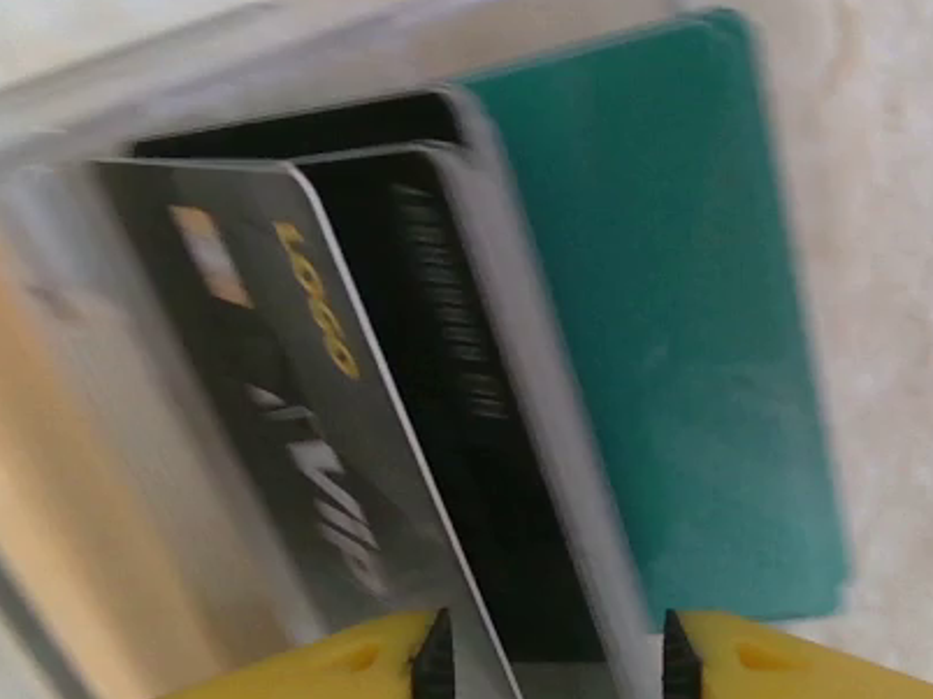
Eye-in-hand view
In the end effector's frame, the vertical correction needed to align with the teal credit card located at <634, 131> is 0.05 m up.
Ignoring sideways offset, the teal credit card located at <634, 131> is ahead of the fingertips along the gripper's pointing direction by 0.03 m.
